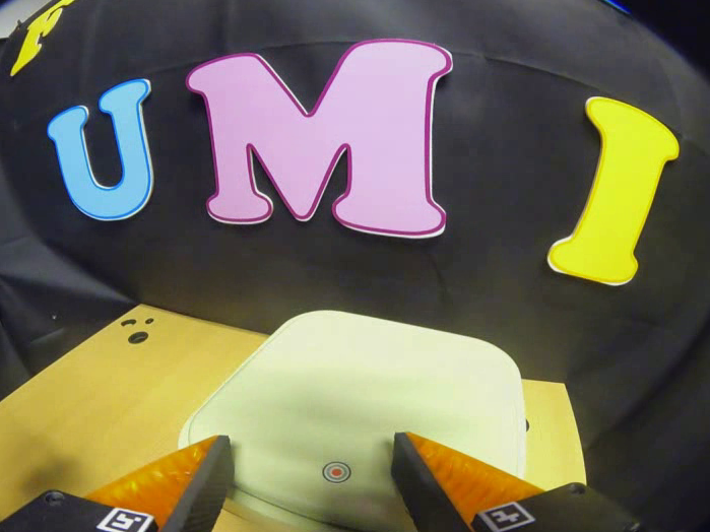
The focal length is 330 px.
the spot at (476, 118) compared to the spot at (213, 104), nearer - The spot at (476, 118)
camera proximity the spot at (98, 262) vs the spot at (544, 208) - The spot at (544, 208)
the spot at (240, 239) depth from viewpoint - 50.9 centimeters
the spot at (315, 413)/the spot at (427, 71) closer to camera - The spot at (315, 413)
the spot at (476, 118) ↔ the spot at (98, 262) distance - 87.1 centimeters
